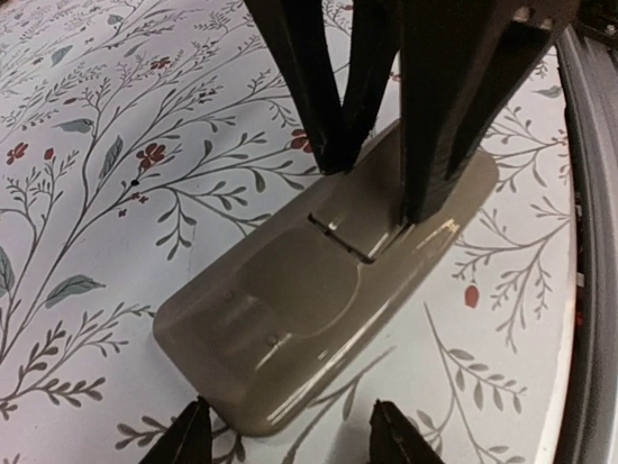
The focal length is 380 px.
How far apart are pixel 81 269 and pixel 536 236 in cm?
18.0

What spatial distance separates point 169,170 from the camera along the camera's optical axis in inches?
6.23

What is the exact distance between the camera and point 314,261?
0.103m

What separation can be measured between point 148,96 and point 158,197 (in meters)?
0.080

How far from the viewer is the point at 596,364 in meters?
0.110

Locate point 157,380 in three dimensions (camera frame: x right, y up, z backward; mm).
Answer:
(-47, -47, -108)

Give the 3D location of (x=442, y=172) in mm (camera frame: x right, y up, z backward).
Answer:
(34, 15, -93)

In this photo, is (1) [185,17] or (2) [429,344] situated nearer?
(2) [429,344]

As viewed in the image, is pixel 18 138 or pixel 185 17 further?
pixel 185 17

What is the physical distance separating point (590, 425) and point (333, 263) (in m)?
0.110

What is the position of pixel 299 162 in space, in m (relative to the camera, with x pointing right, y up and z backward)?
(-0.004, 0.029, -0.159)

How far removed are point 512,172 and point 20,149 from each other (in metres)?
0.259

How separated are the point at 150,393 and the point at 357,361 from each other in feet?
0.214

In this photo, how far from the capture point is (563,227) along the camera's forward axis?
0.450 ft

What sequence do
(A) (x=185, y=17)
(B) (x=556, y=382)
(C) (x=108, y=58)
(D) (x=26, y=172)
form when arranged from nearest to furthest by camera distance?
(B) (x=556, y=382), (D) (x=26, y=172), (C) (x=108, y=58), (A) (x=185, y=17)

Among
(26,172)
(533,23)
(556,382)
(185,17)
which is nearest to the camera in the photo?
(533,23)

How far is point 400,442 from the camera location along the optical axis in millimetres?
72

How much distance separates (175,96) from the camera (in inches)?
7.51

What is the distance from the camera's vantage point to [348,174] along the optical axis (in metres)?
0.120

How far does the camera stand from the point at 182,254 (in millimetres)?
134

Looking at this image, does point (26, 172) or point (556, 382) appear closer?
point (556, 382)

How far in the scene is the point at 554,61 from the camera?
21.6cm

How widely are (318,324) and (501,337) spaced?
0.066m
